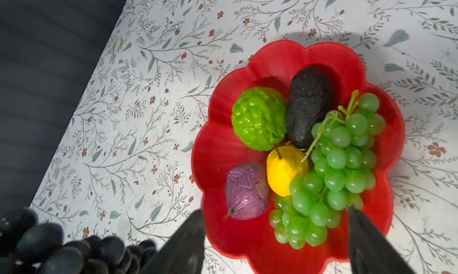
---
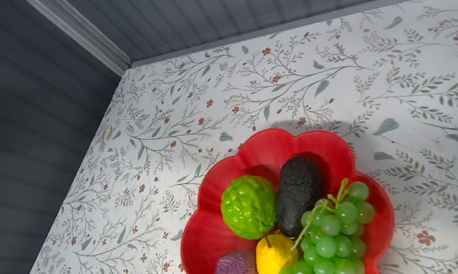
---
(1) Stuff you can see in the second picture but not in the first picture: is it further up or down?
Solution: Up
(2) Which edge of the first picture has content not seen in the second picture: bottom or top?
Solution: Bottom
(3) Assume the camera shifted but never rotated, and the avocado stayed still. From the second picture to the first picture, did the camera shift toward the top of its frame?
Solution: No
